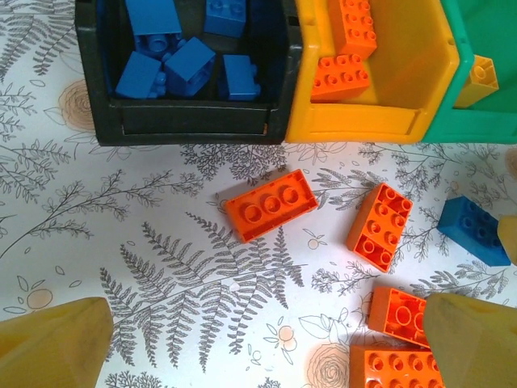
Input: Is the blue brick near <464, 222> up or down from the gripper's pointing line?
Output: In the tool frame, the vertical direction toward the blue brick near <464, 222> is down.
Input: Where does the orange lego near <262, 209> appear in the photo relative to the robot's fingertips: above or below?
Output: The orange lego near <262, 209> appears above the robot's fingertips in the photo.
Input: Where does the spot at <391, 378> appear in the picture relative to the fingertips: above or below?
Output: In the picture, the spot at <391, 378> is below the fingertips.
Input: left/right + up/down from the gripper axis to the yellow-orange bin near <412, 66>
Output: Aligning the claw with the yellow-orange bin near <412, 66> in the gripper's frame takes 118 millimeters to the right and 55 millimeters up.
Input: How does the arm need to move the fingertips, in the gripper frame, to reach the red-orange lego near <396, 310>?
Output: The displacement from the fingertips to the red-orange lego near <396, 310> in the end-effector frame is 94 millimeters to the right, 100 millimeters down and 96 millimeters forward.
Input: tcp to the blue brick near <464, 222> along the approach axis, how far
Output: Depth-wise, along the approach, the blue brick near <464, 222> lies in front of the fingers by 157 millimeters.
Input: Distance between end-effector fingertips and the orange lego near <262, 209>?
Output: Measured from the fingertips, the orange lego near <262, 209> is 134 millimeters away.
